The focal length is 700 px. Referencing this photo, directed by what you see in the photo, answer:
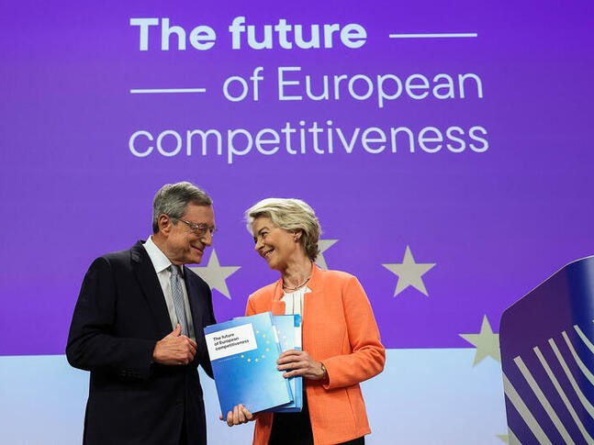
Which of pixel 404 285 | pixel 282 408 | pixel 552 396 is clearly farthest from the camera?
pixel 404 285

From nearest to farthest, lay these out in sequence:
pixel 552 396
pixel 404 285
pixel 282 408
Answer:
1. pixel 552 396
2. pixel 282 408
3. pixel 404 285

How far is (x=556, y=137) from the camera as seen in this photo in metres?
3.47

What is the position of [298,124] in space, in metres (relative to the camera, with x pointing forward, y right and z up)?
(3.40, 0.01, 0.48)

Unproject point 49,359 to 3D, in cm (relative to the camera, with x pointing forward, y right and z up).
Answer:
(300, -108, -59)

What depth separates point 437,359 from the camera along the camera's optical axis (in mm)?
3076

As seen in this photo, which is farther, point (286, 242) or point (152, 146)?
point (152, 146)

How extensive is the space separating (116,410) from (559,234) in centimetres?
222

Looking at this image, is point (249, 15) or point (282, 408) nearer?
point (282, 408)

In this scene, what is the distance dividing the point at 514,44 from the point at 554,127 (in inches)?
19.2

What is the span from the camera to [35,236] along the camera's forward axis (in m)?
3.16

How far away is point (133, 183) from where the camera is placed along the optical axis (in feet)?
10.7

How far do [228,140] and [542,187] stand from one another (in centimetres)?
153

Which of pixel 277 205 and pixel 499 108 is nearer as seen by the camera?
pixel 277 205

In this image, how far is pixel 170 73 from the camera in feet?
11.3

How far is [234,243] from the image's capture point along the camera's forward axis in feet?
10.4

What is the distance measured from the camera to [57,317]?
3.04 metres

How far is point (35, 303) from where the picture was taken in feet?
10.0

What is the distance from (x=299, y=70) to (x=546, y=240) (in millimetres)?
1453

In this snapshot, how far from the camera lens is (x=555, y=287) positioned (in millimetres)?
1514

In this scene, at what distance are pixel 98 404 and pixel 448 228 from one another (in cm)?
182

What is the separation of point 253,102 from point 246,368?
1688 mm

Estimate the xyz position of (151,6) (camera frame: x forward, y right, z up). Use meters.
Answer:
(3.57, -0.75, 1.11)
